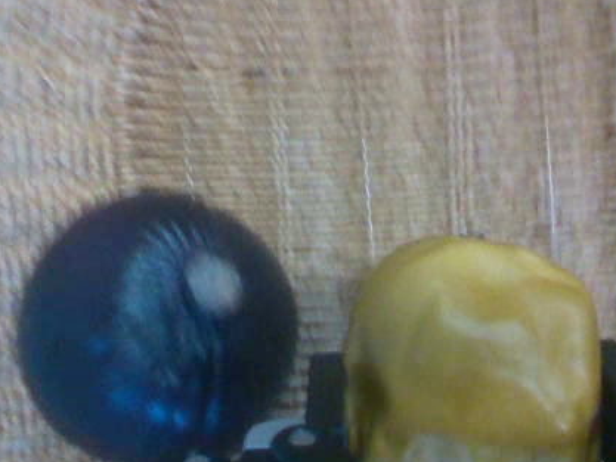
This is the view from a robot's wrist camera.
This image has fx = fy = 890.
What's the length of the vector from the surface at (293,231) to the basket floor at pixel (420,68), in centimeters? 6.6 cm
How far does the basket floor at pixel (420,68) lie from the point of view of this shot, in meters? 0.280 m
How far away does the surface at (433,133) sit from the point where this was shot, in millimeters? 280 mm
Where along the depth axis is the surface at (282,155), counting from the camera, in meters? 0.293 m
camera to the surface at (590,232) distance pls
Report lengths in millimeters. 268 mm
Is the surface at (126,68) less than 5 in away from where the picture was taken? no
